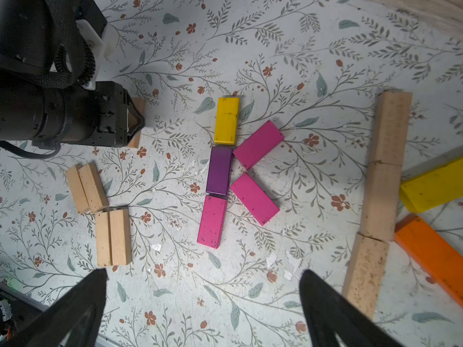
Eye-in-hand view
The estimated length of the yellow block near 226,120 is 6 centimetres.
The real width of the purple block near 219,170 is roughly 3 centimetres.
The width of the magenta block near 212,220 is 3 centimetres.
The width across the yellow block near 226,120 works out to 3 centimetres.
